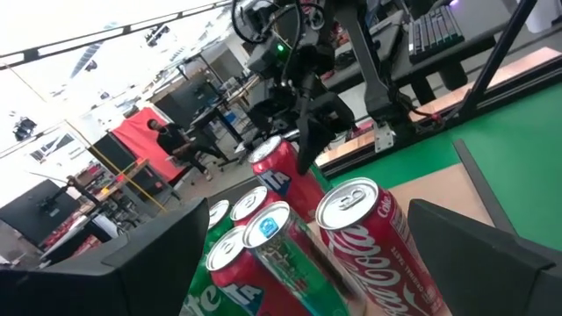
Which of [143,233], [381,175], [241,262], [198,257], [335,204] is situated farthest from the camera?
[381,175]

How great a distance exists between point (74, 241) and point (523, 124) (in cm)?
353.5

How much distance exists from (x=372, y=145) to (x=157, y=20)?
4.150 metres

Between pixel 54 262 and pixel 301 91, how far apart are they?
3.321 m

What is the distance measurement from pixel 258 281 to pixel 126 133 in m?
5.202

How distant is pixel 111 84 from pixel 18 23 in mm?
1804

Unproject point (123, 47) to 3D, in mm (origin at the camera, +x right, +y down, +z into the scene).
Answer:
(-2637, -1860, 4638)

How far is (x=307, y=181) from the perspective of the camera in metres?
0.391

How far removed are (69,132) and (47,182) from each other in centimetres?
194.8

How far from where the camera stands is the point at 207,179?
15.862 ft

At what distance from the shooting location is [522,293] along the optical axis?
62 millimetres

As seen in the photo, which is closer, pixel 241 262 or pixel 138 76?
pixel 241 262

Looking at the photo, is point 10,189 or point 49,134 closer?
point 10,189

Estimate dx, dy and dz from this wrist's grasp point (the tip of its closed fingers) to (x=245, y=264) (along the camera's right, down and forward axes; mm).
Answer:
(-45, 76, 150)

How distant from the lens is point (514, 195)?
440 millimetres

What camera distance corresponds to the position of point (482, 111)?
2.067 ft

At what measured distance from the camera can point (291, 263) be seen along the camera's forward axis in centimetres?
23.6

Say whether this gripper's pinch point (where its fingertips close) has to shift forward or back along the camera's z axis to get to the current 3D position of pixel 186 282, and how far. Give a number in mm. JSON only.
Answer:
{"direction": "back", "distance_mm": 22}

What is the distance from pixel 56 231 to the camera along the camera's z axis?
272.7 cm

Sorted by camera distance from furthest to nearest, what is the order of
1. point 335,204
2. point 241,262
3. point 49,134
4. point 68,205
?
point 49,134
point 68,205
point 241,262
point 335,204

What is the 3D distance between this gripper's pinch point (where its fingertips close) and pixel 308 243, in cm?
14.3

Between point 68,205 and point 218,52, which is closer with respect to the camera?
point 68,205

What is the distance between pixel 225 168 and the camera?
185.96 inches

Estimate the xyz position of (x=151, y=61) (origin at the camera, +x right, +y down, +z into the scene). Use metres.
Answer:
(-2.258, -1.707, 4.830)

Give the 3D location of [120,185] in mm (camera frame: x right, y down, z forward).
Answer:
(-2214, 339, 3842)

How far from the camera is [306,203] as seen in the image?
388mm

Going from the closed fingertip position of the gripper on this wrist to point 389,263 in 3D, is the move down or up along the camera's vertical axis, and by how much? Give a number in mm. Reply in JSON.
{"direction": "down", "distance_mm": 55}
